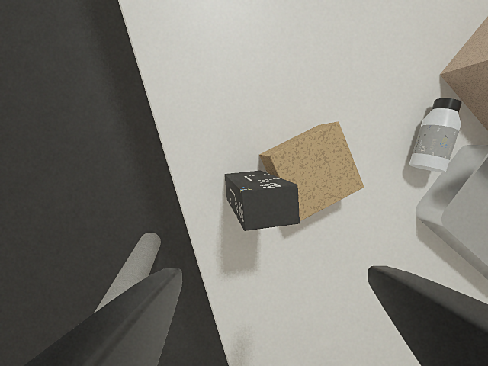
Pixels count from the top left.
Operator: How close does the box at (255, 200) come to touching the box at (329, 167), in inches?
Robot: 0.3 inches
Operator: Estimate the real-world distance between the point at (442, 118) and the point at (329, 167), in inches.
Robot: 6.7 inches
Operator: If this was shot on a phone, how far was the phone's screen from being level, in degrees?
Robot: 12°
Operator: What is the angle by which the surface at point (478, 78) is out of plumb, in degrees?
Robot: 0°
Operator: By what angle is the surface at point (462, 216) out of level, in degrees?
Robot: 0°
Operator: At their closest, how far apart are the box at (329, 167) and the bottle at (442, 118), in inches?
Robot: 3.7 inches
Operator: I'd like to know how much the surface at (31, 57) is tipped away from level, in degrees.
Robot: 0°
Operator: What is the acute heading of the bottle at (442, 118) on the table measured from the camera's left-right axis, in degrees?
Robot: 75°
